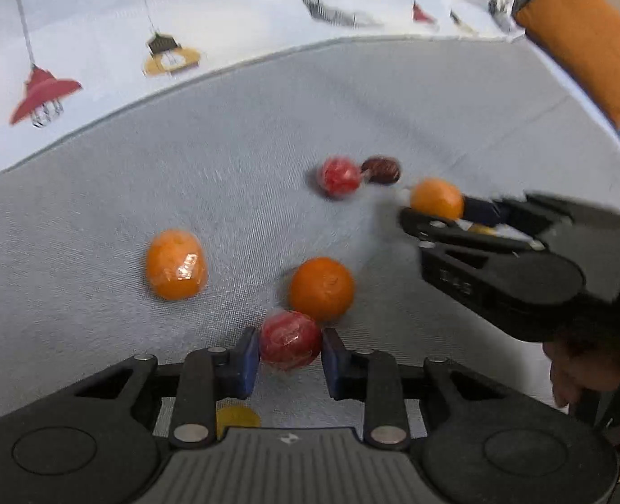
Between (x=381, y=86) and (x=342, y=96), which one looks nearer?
(x=342, y=96)

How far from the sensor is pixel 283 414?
0.163 m

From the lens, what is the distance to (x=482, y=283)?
12.7 centimetres

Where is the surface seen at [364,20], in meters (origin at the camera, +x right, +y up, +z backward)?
(0.084, 0.334, -0.398)

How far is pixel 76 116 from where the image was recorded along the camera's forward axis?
0.222m

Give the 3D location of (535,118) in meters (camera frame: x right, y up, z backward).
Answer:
(0.354, 0.206, -0.404)

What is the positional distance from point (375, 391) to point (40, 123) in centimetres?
32.3

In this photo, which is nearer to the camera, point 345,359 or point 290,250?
point 345,359

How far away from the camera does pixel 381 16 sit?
1.387 feet

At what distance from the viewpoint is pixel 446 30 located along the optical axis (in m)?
0.490

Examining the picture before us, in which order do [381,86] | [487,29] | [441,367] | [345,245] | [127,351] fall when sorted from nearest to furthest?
1. [441,367]
2. [127,351]
3. [345,245]
4. [381,86]
5. [487,29]

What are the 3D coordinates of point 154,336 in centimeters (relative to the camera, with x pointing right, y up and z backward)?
(-8.5, -4.7, -16.6)

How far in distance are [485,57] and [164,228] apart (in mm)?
609

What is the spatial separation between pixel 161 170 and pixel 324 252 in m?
0.128

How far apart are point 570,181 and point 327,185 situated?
364 millimetres

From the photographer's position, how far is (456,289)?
14.1 cm

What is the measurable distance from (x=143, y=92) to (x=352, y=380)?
0.286 metres

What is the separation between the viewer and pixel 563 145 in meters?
0.393

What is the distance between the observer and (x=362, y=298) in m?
0.206

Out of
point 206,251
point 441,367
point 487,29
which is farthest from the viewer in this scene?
point 487,29

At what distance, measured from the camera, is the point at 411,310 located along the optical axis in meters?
0.208

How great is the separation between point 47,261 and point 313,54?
0.325 meters
